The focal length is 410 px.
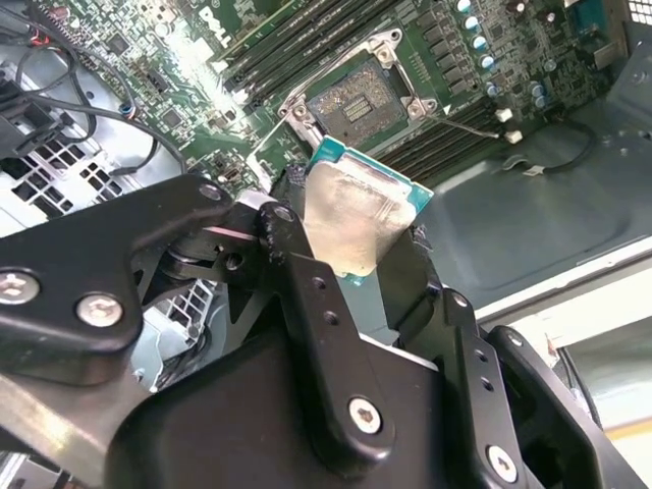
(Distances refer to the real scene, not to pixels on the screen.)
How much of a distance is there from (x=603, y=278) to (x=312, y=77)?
0.22m

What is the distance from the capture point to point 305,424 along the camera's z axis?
0.06 meters

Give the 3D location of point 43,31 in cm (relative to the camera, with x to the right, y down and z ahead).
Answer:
(-18.6, -14.0, 26.5)

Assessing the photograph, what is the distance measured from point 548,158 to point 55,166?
1.177 feet

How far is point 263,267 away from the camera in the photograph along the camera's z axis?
0.10 metres

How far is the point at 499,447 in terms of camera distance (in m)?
0.07

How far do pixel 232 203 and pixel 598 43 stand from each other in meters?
0.28

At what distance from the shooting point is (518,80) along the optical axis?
0.939 ft

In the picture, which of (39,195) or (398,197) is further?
(39,195)

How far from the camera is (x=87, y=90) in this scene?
0.31 m

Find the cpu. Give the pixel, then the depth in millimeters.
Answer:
(357, 219), 147 millimeters

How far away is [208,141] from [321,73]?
0.337 ft

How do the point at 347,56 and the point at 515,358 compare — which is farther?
the point at 347,56

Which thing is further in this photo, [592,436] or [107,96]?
[107,96]

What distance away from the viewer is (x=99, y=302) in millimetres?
61

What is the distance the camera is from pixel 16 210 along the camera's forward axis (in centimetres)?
26.3

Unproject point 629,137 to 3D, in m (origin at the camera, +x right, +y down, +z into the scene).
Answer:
(0.181, -0.063, 0.237)

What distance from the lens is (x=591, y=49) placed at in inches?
10.28
